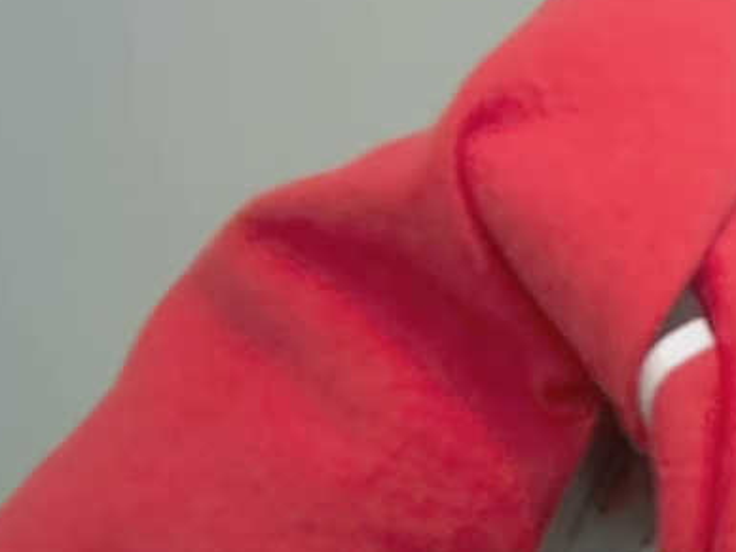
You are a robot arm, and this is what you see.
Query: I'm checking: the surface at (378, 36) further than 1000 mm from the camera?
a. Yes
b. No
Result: b. No
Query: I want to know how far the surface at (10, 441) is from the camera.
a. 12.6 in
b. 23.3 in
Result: b. 23.3 in
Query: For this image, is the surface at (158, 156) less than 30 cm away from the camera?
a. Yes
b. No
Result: b. No
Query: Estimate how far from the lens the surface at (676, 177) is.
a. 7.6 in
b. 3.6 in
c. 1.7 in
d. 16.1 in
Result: b. 3.6 in
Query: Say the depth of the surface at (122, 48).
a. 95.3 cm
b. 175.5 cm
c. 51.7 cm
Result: c. 51.7 cm
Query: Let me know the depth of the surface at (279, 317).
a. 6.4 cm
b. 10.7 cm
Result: b. 10.7 cm
